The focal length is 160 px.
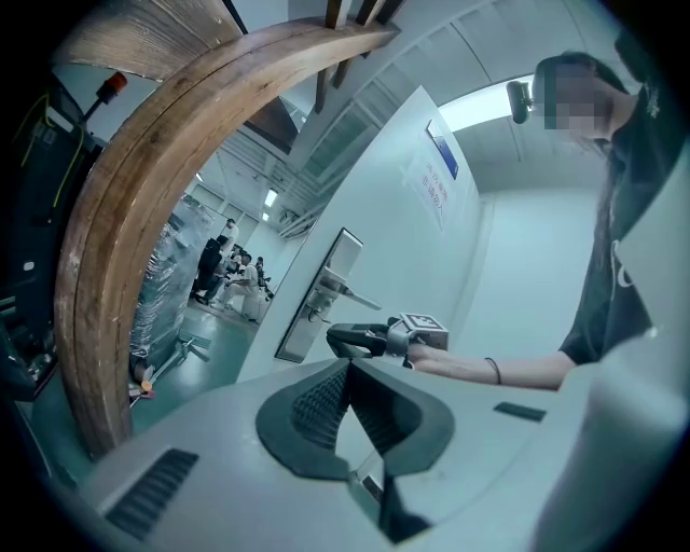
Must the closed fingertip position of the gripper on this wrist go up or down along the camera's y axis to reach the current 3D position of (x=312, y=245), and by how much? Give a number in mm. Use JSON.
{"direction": "up", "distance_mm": 117}

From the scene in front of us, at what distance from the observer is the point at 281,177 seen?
2743mm

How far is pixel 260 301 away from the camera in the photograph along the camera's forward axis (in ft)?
11.006

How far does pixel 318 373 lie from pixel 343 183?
1.191 ft

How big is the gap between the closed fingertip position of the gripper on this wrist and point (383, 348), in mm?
154

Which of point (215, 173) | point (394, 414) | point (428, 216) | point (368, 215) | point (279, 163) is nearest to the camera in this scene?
point (394, 414)

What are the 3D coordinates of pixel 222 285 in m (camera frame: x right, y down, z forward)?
(-2.794, 0.196, 3.128)

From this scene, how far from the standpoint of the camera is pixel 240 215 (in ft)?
12.752

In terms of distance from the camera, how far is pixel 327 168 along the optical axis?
2165mm

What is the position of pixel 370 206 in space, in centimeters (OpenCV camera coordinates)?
(5.7, -17.5, 38.5)

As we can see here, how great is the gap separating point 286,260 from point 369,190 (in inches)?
155.83

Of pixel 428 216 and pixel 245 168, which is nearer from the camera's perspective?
pixel 428 216

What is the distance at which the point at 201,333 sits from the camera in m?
1.448

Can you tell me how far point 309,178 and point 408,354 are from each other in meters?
2.894

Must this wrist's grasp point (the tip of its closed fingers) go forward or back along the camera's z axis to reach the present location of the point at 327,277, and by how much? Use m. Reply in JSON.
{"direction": "forward", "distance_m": 0.239}

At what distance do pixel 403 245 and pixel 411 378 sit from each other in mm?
453

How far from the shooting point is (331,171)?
2.202m

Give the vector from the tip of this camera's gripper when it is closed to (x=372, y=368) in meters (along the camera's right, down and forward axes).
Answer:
(0.007, 0.002, -0.019)

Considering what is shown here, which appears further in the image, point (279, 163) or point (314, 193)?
point (314, 193)

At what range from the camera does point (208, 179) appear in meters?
3.483

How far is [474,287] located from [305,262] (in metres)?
0.958

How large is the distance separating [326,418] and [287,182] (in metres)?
3.611

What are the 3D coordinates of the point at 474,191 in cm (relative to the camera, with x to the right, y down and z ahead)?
(81.1, -54.3, 81.1)

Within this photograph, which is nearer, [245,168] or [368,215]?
[368,215]

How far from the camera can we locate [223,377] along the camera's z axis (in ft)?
3.624

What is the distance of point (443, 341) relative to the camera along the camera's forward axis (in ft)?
0.779

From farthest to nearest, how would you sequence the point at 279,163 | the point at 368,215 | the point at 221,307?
the point at 221,307
the point at 279,163
the point at 368,215
